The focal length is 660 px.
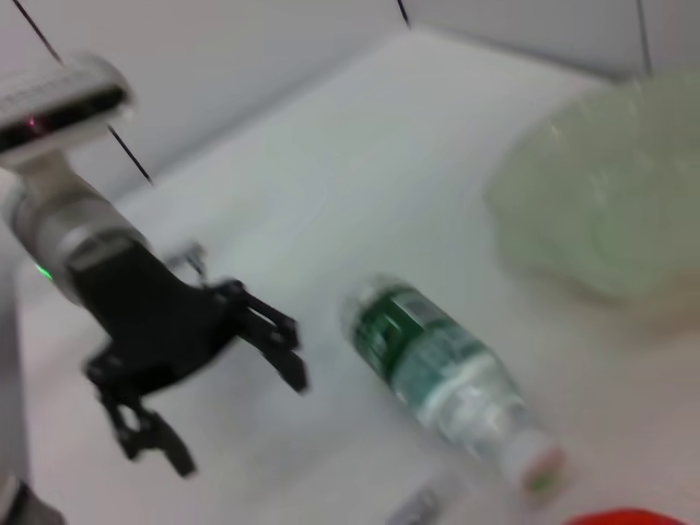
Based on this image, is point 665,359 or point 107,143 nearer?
point 665,359

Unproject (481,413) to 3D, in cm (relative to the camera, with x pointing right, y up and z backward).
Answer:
(6.6, -7.9, -35.1)

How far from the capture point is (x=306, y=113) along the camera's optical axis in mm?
831

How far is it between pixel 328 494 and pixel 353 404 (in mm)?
65

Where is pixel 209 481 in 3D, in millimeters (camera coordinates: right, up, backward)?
(-100, -147, -451)

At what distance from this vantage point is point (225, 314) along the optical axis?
353 mm

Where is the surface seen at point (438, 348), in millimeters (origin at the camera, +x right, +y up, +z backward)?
(46, -49, -380)

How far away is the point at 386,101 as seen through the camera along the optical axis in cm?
76.8

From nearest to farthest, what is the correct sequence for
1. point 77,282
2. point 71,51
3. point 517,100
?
1. point 77,282
2. point 517,100
3. point 71,51

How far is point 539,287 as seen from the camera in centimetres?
46.2

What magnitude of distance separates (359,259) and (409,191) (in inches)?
3.59

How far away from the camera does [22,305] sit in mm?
747

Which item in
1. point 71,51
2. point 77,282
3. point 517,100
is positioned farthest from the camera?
point 71,51

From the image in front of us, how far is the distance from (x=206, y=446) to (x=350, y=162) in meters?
0.339

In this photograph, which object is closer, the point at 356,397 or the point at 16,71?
the point at 356,397

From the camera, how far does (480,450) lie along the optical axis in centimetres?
35.2

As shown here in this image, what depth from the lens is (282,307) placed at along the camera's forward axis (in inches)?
21.99

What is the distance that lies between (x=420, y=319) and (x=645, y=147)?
0.232 metres

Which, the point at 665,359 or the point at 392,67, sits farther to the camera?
the point at 392,67

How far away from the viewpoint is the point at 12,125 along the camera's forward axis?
1.084 ft

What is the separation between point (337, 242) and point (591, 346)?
0.258m

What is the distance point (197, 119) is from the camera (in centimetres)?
85.7
